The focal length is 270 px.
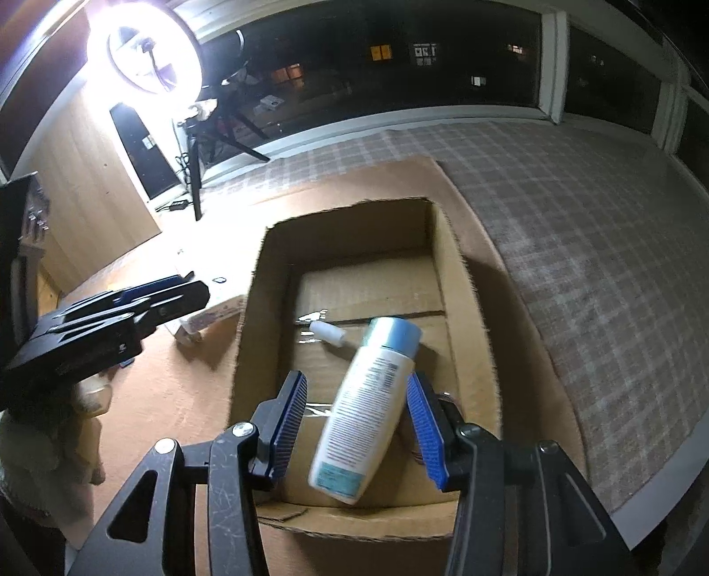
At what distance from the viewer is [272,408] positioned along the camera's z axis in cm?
8.5

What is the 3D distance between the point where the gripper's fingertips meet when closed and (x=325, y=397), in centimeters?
10.6

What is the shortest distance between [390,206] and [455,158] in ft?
0.78

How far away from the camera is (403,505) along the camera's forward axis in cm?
16.5

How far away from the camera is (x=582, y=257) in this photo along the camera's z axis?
245 mm

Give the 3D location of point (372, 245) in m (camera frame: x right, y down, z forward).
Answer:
(0.017, -0.066, 0.279)

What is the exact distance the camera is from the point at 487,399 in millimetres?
156

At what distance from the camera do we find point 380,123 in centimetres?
47.8

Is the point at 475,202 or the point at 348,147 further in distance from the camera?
the point at 348,147

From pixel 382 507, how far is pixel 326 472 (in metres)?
0.06

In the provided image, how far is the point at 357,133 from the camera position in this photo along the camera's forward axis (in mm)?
483

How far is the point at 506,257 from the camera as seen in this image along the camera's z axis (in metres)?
0.27

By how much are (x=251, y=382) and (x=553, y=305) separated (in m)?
0.29

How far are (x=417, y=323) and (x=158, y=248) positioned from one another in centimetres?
48.4

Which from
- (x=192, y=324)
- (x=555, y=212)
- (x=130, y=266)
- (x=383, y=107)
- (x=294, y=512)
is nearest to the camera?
(x=294, y=512)

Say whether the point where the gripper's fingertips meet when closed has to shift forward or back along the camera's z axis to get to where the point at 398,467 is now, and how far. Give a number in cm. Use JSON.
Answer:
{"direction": "forward", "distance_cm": 5.2}

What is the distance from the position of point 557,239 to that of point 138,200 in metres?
0.71

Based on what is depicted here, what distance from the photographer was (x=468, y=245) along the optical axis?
0.28m

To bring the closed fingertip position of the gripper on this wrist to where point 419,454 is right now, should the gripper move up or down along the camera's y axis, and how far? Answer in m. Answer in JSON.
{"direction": "down", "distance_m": 0.073}

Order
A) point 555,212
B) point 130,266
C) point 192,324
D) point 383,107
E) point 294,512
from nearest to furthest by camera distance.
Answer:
1. point 294,512
2. point 192,324
3. point 555,212
4. point 130,266
5. point 383,107

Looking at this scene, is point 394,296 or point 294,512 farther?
point 394,296

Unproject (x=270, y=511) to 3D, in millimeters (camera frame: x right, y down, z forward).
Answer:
(-61, 142, 147)

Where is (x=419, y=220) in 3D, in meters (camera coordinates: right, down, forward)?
(0.062, -0.086, 0.255)

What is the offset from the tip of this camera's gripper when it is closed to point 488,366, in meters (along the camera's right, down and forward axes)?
(0.082, 0.000, 0.028)

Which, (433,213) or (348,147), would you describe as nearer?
(433,213)

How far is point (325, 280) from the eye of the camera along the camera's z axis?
28.4 cm

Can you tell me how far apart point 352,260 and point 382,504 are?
23.5 centimetres
